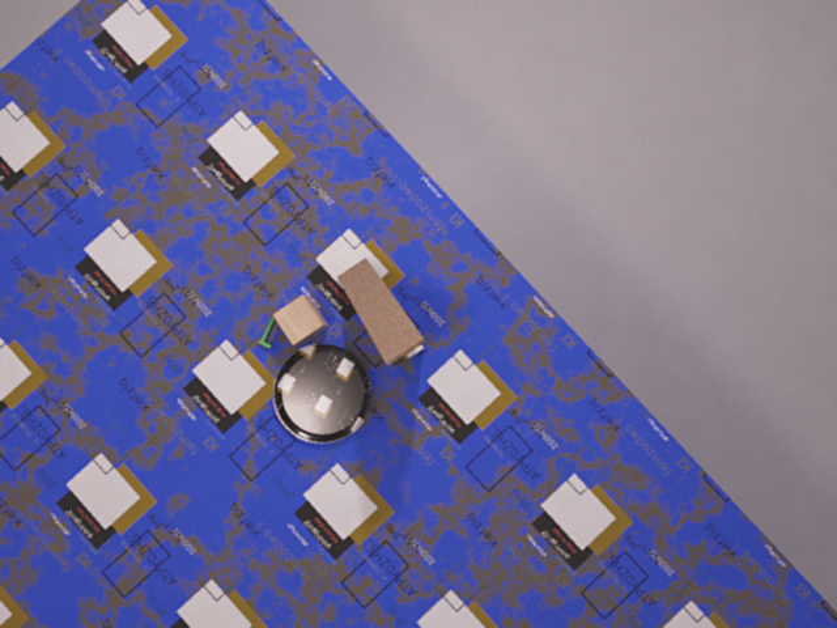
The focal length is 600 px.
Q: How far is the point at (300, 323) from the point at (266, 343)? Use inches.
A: 2.9
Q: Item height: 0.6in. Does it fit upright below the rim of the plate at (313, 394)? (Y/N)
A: N
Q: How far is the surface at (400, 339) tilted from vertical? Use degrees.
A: 38
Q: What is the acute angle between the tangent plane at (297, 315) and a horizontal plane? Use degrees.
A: 0
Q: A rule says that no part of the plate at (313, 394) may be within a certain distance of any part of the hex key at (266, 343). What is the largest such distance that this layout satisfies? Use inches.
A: 1.1
